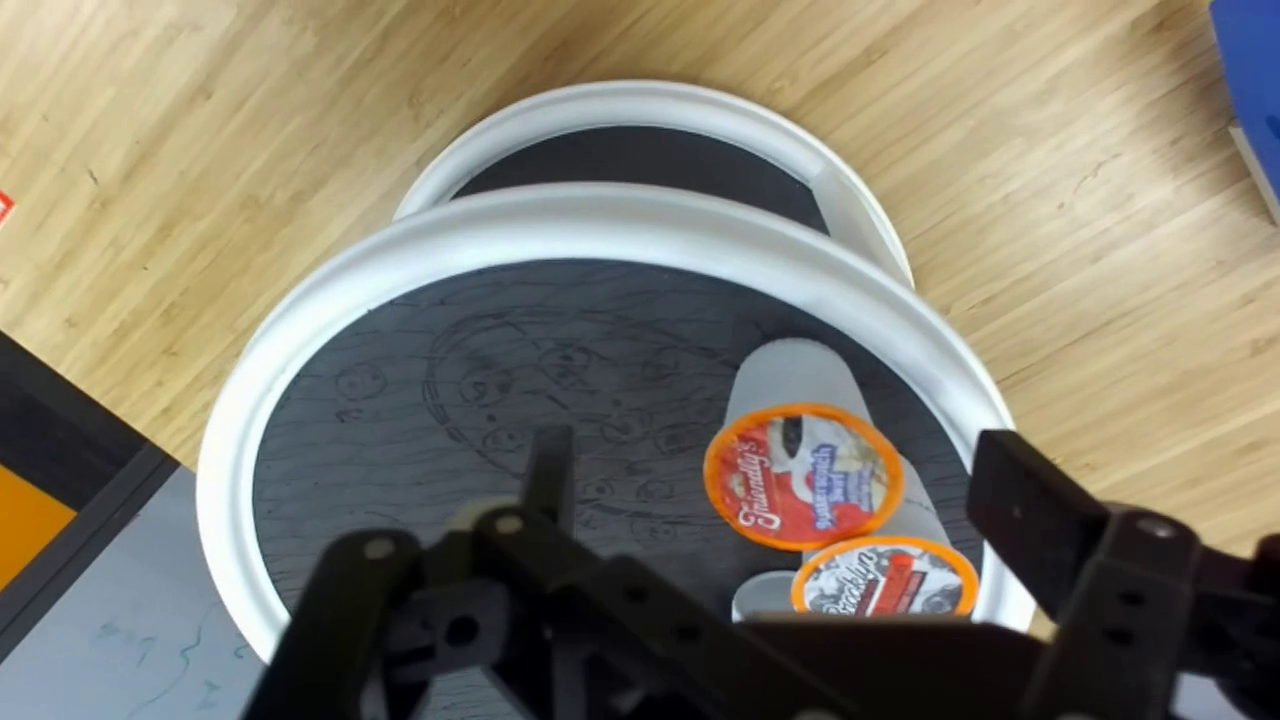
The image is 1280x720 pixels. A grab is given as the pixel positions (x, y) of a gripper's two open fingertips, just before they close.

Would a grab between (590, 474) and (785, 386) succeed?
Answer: No

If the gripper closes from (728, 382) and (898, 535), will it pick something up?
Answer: No

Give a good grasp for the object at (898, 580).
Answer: [[696, 504], [956, 418]]

